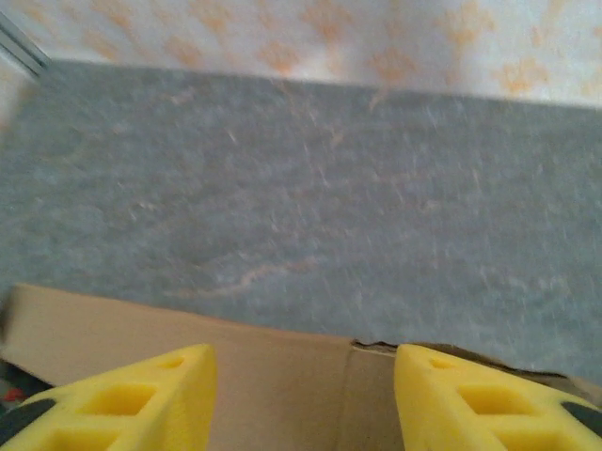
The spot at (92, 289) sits 44.2 cm from the camera.
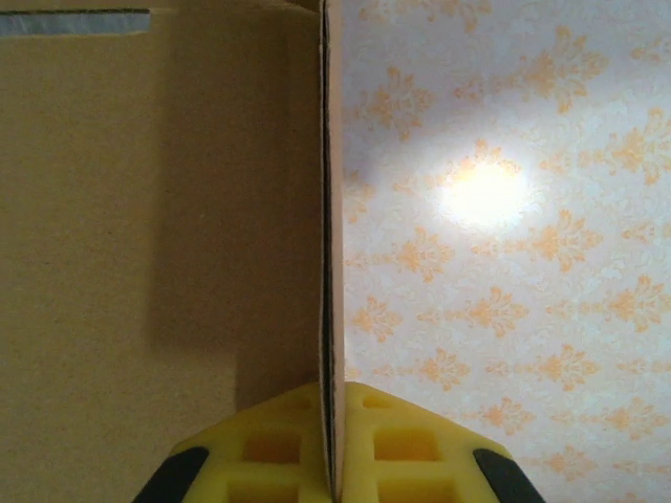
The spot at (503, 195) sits 35.4 cm from the camera.
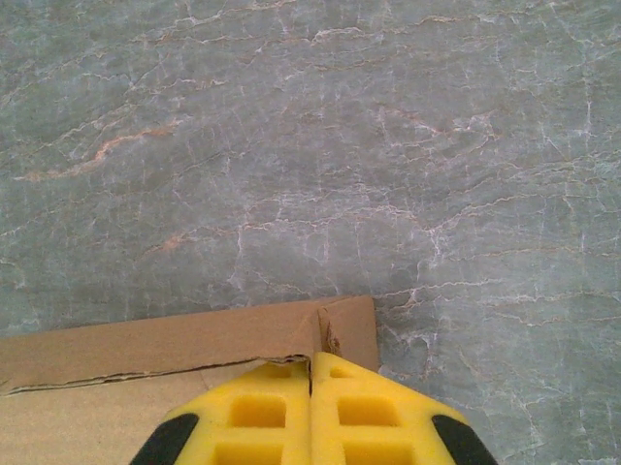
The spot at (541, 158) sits 25.6 cm from the camera.
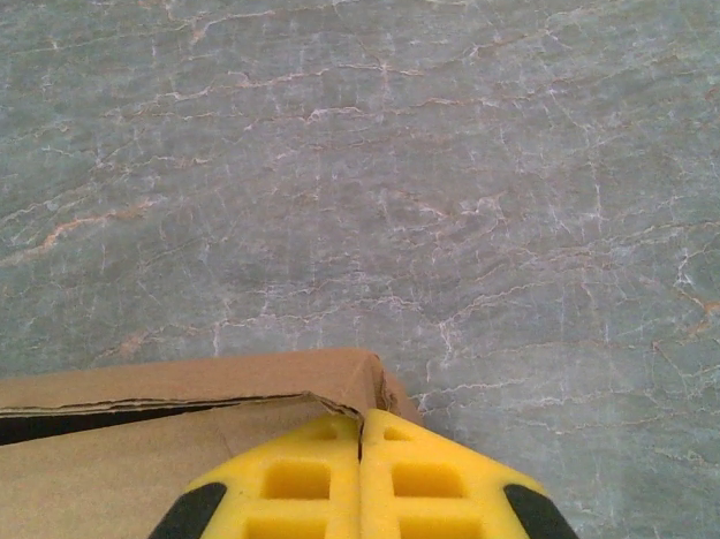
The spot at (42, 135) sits 37.0 cm from the camera.
